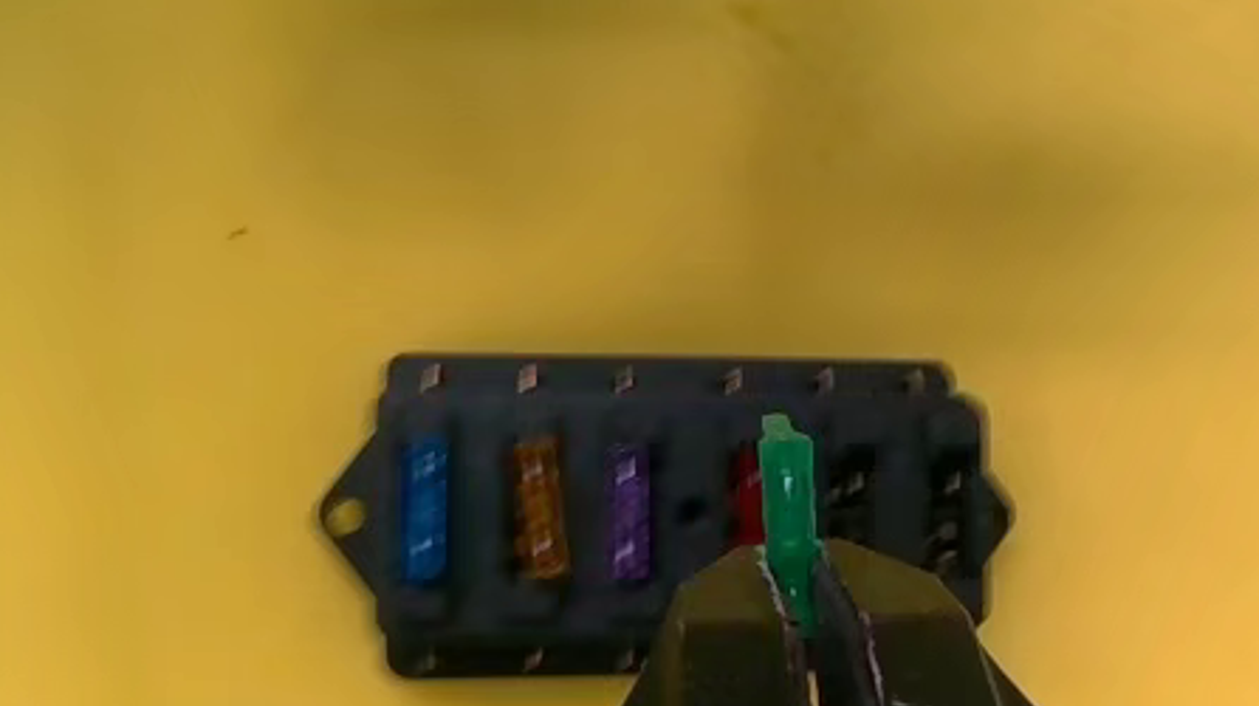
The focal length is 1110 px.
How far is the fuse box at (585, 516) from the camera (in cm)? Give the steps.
Actual span ≈ 10.8 cm
Edges: (317, 516), (1011, 516)
Apparent span = 1011 − 317 = 694 px
Depth = focal length × actual span ÷ apparent span = 1110 × 10.8 ÷ 694 = 17.3 cm
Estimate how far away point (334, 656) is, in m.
0.169
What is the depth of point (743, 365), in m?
0.174
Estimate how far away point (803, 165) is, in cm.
18.8
